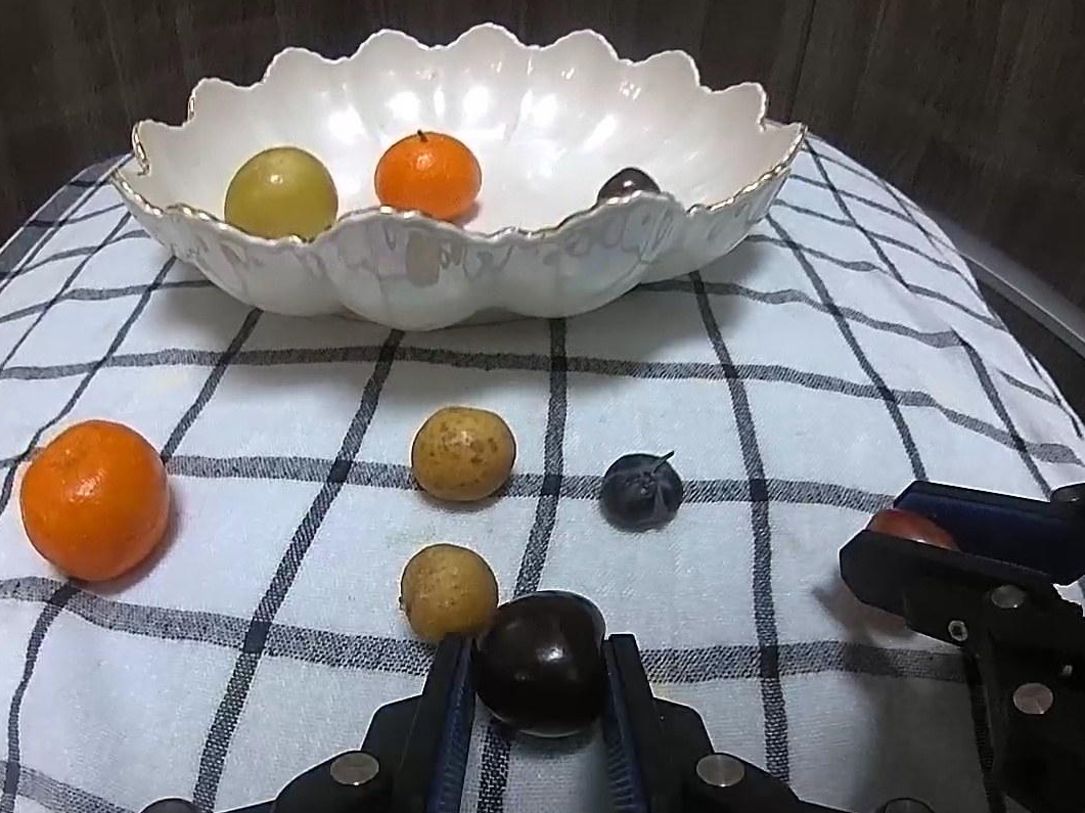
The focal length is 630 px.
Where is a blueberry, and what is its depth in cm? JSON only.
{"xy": [642, 492], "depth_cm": 15.8}
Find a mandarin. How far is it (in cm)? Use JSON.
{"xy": [96, 492], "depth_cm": 12.9}
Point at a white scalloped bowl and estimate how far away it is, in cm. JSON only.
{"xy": [551, 118], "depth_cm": 31.3}
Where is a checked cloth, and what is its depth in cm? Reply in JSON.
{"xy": [29, 704], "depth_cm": 11.5}
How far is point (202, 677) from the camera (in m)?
0.130
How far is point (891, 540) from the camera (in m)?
0.124
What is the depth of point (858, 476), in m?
0.178
